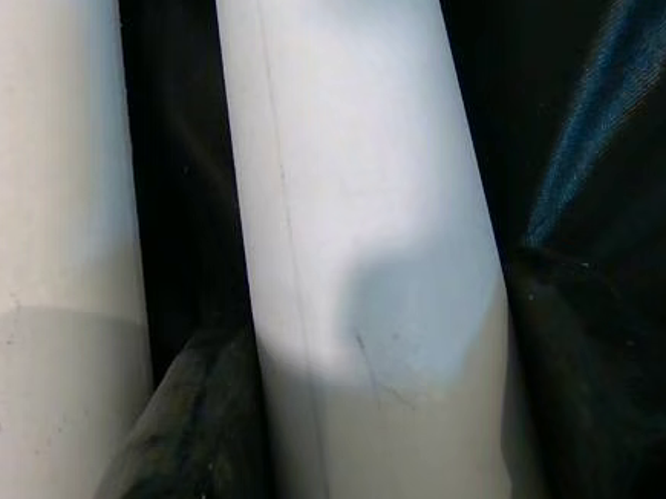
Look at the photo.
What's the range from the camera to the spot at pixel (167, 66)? 112 millimeters
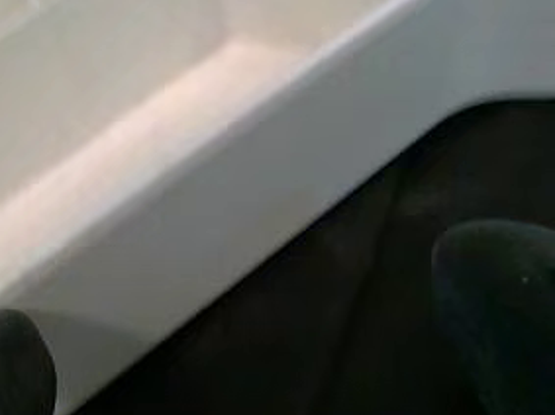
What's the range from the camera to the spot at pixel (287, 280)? 133 millimeters
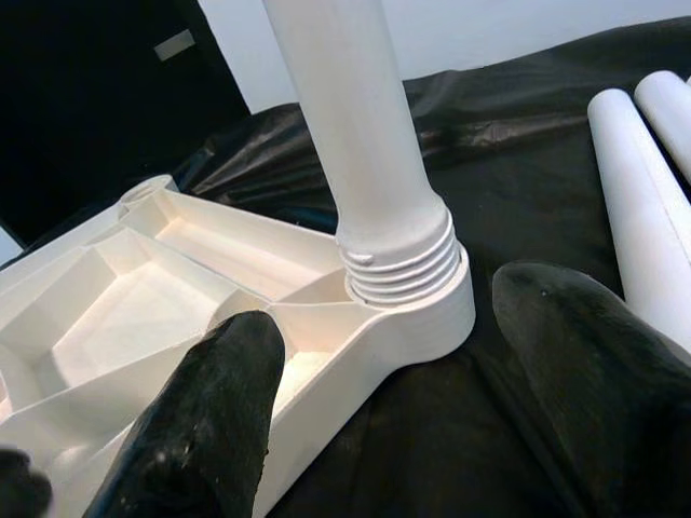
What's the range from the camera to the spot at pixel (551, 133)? 362 millimeters
